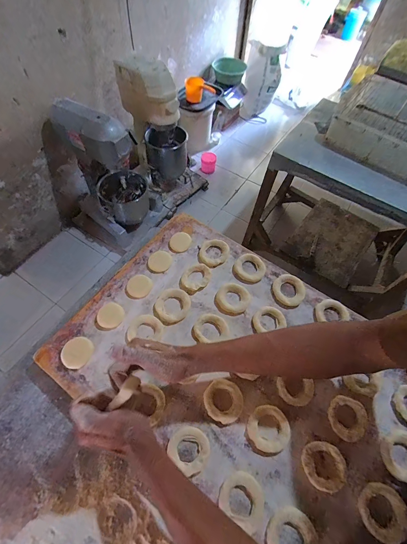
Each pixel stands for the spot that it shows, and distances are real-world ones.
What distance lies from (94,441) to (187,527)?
140mm

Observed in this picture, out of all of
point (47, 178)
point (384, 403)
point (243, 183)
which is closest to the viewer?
point (384, 403)

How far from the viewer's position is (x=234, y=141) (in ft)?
7.97

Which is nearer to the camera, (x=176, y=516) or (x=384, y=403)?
(x=176, y=516)

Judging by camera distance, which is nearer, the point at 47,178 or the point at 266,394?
the point at 266,394

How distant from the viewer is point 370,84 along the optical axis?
4.314ft

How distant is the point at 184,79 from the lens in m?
2.08

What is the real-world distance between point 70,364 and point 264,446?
13.52 inches

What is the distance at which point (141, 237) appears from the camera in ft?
5.30

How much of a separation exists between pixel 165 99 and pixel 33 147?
767 millimetres

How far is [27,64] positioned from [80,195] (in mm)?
645

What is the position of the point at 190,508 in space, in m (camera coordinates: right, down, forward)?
(-0.015, 0.270, 0.291)

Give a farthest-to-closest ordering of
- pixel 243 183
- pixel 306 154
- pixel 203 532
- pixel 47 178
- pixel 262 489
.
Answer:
pixel 243 183 > pixel 47 178 > pixel 306 154 > pixel 262 489 > pixel 203 532

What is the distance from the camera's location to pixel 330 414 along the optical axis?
16.31 inches

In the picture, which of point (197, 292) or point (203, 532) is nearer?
point (203, 532)

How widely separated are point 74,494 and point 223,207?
5.724 ft

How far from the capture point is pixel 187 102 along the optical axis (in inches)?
84.59

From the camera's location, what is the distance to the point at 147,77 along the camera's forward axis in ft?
4.61

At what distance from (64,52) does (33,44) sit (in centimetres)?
14.1

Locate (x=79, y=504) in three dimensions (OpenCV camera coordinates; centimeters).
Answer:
(-18.4, 34.5, 37.9)

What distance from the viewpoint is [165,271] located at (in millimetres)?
534

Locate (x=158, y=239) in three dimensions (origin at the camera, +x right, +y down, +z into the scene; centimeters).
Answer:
(-10.1, -7.5, 57.8)

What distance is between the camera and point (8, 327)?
1.53 meters
